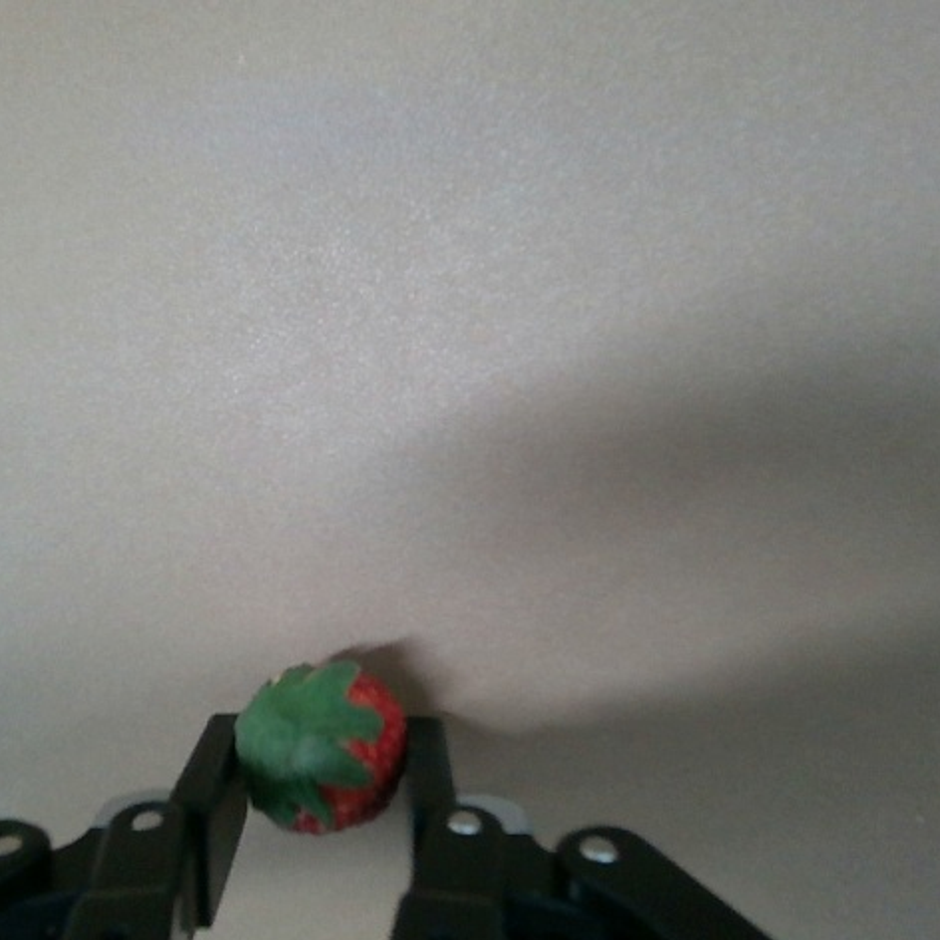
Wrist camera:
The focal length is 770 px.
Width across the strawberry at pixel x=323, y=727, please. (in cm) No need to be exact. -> 3 centimetres
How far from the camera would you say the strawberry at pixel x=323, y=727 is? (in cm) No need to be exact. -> 13 centimetres
